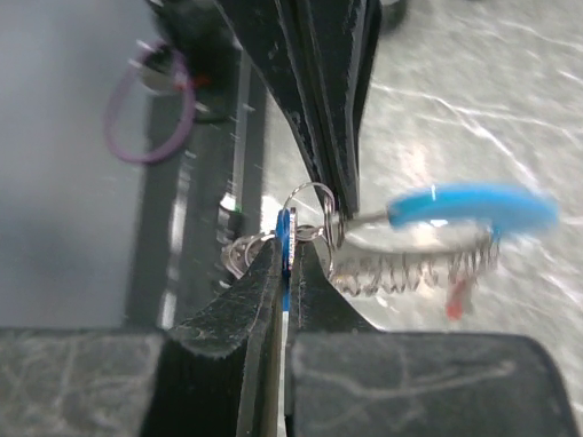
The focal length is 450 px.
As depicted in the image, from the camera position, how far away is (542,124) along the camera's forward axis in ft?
1.69

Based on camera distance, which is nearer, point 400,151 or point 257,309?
point 257,309

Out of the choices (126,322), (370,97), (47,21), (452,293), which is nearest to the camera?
(452,293)

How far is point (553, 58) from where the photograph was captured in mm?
541

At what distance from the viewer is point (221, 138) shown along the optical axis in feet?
1.89

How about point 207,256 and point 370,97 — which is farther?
point 370,97

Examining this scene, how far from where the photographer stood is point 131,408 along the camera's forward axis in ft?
0.11

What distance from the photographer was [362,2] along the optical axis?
11.1 cm

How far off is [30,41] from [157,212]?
0.38 meters

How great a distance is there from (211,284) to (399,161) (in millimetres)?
260

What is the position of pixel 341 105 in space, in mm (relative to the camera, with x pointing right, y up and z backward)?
(15, 33, -130)

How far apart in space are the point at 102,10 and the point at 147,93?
0.615 feet

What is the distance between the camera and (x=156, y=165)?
575mm

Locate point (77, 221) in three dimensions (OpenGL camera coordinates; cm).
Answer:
(-26.7, -0.3, -56.8)

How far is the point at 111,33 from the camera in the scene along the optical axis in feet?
2.18

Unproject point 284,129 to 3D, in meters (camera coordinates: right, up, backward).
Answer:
(-0.009, 0.113, -0.570)

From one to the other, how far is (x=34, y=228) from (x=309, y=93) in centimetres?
55.4

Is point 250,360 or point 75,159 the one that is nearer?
point 250,360

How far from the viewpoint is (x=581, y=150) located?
0.50 metres

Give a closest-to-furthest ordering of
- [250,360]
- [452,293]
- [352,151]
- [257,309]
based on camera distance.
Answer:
[250,360]
[257,309]
[352,151]
[452,293]

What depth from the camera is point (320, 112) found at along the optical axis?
13.4 centimetres

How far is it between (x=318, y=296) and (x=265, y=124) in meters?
0.50

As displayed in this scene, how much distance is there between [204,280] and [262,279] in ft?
1.39
